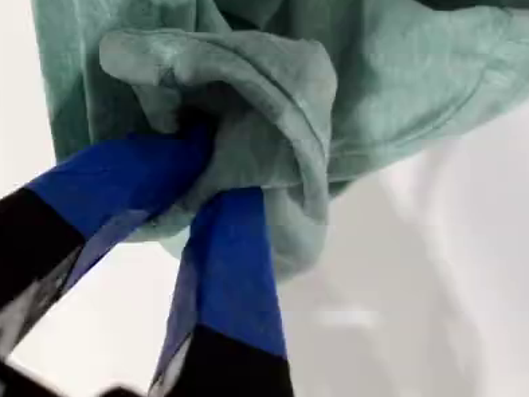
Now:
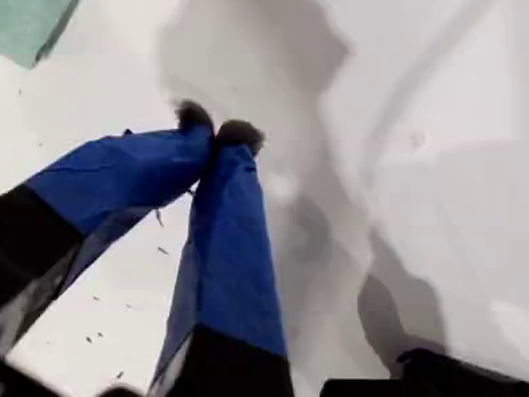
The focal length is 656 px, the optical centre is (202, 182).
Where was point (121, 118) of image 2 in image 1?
out of view
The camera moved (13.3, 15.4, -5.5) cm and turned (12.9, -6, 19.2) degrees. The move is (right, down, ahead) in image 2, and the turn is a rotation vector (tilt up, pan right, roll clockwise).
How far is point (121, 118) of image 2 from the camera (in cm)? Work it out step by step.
Same point in image 1: out of view, so can't triangulate
Depth ≈ 28.8 cm
